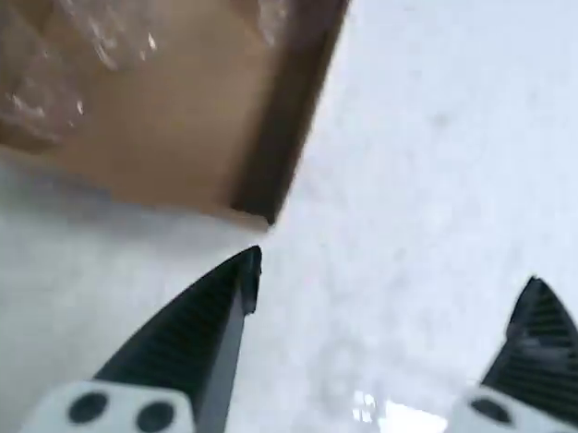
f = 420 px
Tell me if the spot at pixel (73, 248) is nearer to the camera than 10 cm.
no
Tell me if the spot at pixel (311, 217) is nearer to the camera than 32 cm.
yes
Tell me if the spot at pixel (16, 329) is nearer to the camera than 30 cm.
yes
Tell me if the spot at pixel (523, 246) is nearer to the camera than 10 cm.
no
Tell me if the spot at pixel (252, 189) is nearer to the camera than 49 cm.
yes
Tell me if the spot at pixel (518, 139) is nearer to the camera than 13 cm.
no
